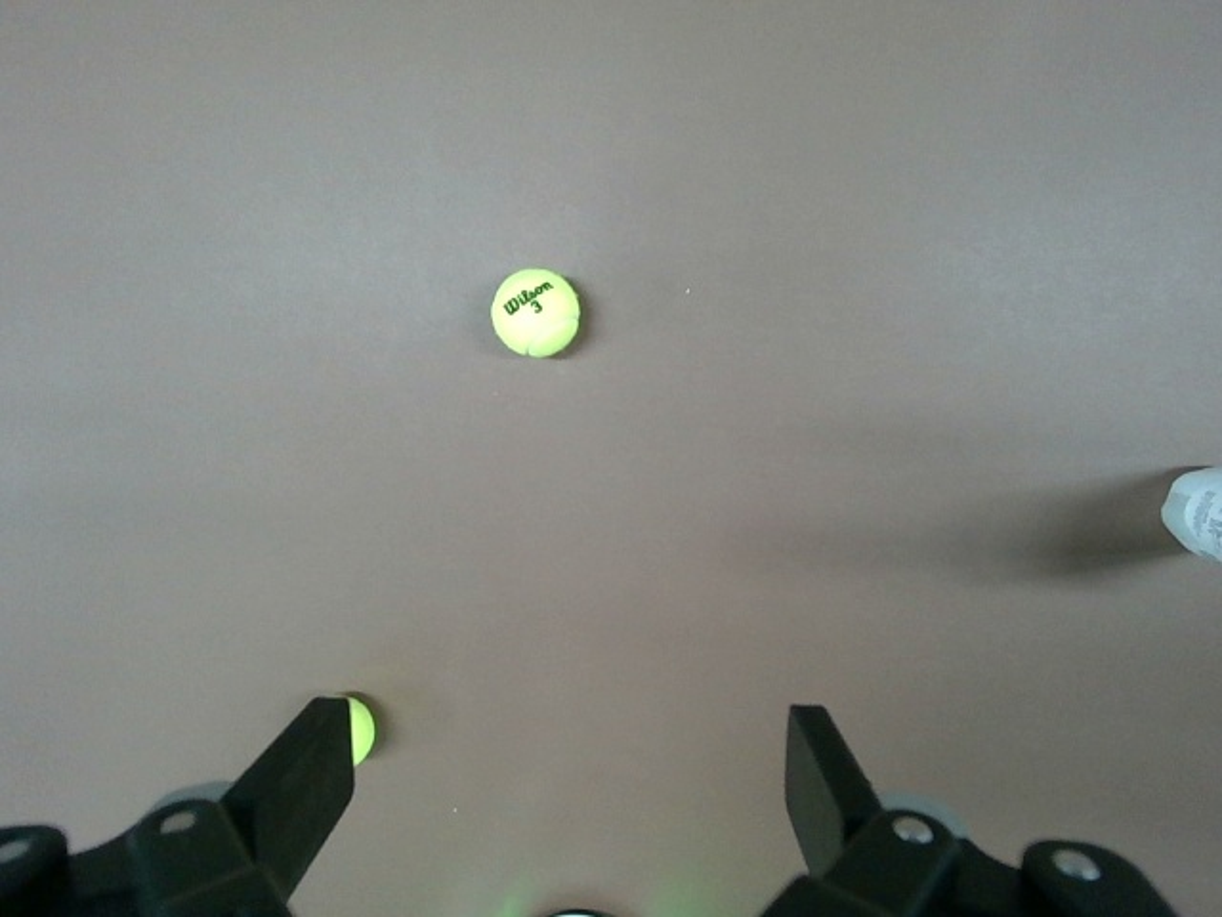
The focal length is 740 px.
Let's figure out how wide the ball located at (537,314) is. Use cm.
It's about 6.7 cm across.

What is the distance between the camera and the ball located at (537,314) in cm?
That's 56.1 cm.

